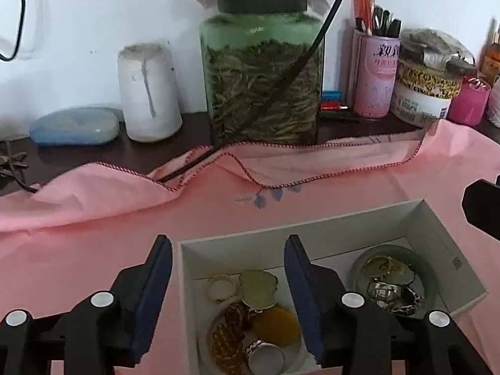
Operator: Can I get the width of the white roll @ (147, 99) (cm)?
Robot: 7.2 centimeters
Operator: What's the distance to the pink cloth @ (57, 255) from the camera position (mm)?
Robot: 227 millimeters
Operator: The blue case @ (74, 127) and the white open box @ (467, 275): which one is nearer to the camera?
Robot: the white open box
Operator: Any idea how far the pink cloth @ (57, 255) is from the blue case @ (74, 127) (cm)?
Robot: 21.3 centimeters
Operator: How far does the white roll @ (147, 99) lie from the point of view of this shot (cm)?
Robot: 33.5 centimeters
